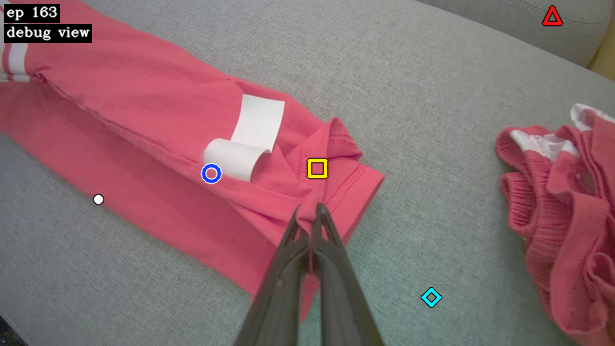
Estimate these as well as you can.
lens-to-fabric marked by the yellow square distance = 5.3 in.
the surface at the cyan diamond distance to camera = 5.7 in.
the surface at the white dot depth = 6.5 in.
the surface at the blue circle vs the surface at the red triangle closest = The surface at the blue circle.
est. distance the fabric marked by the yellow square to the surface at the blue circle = 2.3 in.
